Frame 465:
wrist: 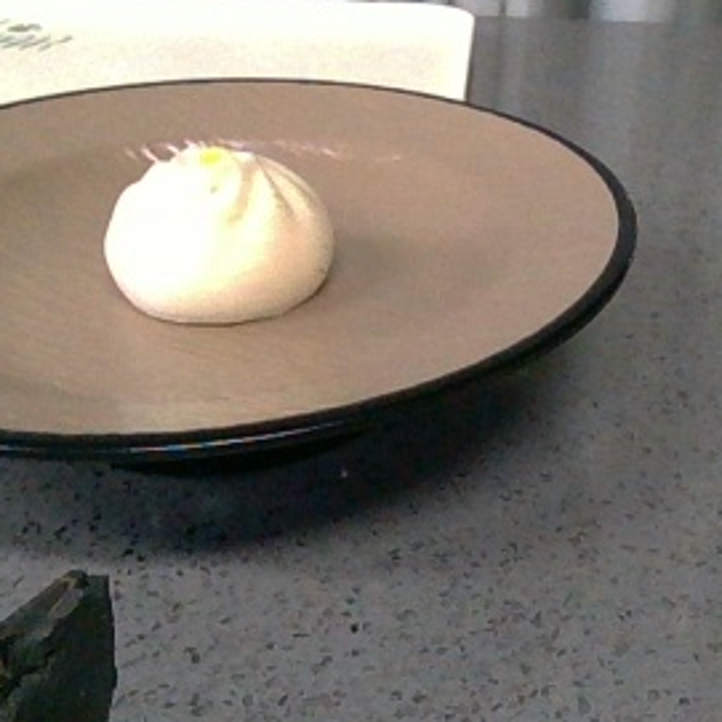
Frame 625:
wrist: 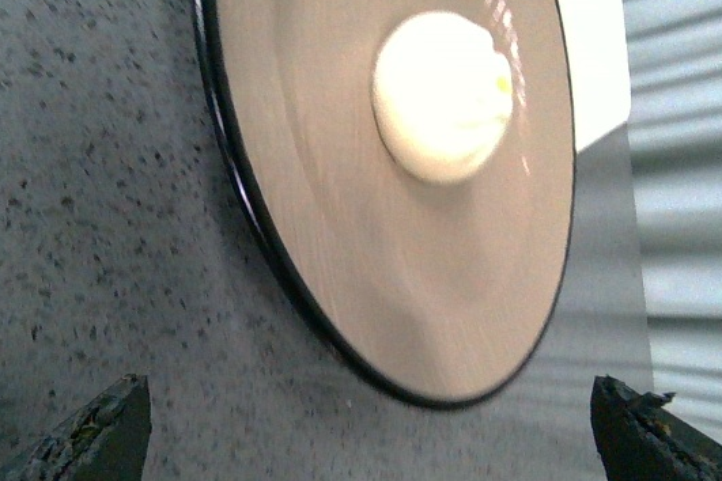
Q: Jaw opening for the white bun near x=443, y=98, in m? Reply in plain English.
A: For the white bun near x=443, y=98, the width is 0.046 m.
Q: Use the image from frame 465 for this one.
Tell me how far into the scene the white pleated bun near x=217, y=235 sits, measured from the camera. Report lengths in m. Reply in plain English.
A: Measured from the camera, the white pleated bun near x=217, y=235 is 0.258 m away.
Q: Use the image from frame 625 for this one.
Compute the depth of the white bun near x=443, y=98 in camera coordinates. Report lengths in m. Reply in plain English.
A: The photo places the white bun near x=443, y=98 at a depth of 0.171 m.
